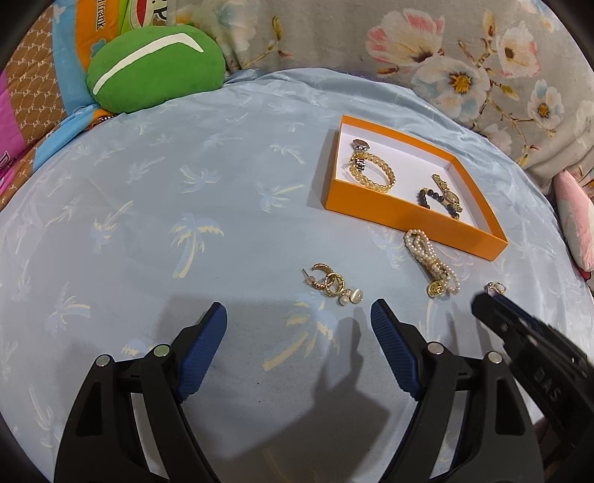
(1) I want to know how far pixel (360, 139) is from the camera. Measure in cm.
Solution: Roughly 32.0 centimetres
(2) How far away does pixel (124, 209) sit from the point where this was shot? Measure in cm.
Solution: Roughly 16.1 centimetres
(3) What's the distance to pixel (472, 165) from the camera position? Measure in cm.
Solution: Roughly 37.1 centimetres
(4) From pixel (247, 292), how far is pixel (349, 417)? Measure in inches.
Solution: Roughly 3.7 inches
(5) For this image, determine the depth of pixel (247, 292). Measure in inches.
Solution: Roughly 5.3 inches
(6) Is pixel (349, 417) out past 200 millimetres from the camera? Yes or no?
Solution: No
